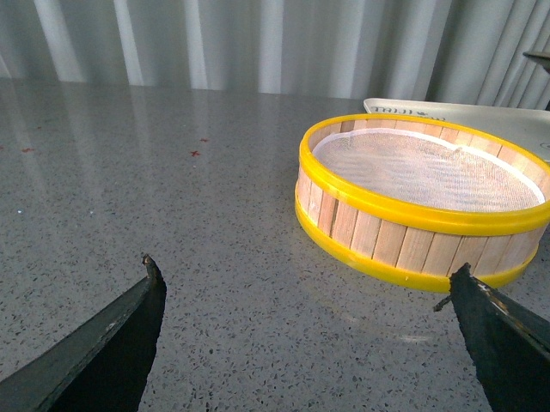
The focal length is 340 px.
(1) what's the side-to-side gap from the fingers to the basket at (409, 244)
Report lengths in centimeters. No need to be exact. Answer in a sentence.
Solution: The lateral move that lines the hand up with the basket is 8 cm right.
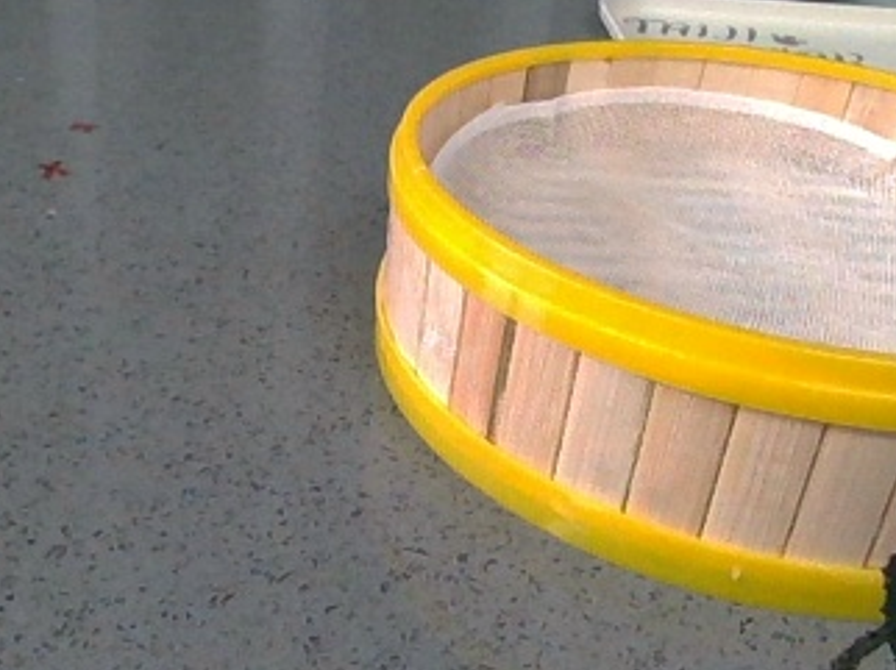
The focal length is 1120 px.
(2) what's the side-to-side gap from the fingers to the basket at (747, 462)
Report lengths in centimeters. No need to be exact. Answer in a sentence.
Solution: The lateral move that lines the hand up with the basket is 8 cm right.
